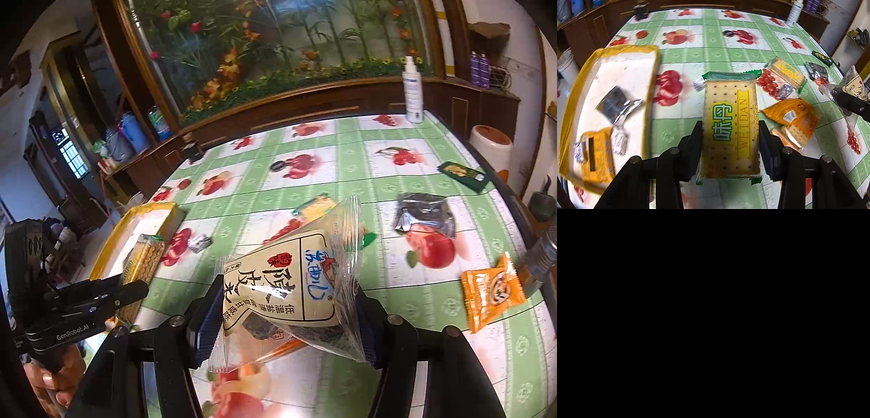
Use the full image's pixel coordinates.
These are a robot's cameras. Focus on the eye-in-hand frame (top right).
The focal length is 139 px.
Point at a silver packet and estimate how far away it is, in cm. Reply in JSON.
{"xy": [615, 103], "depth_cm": 17.6}
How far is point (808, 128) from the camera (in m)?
0.218
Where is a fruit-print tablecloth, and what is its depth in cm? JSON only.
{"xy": [714, 41], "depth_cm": 37.2}
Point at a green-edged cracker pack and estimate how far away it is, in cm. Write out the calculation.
Pixel: (730, 120)
Endpoints: (703, 125), (758, 125)
Apparent span = 758 - 703 = 55 px
Real span ≈ 4.4 cm
Depth = focal length * real span / apparent span = 139 * 4.4 / 55 = 11.1 cm
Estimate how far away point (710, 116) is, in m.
0.112
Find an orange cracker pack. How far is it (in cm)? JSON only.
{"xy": [795, 118], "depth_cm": 21.5}
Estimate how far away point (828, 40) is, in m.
1.331
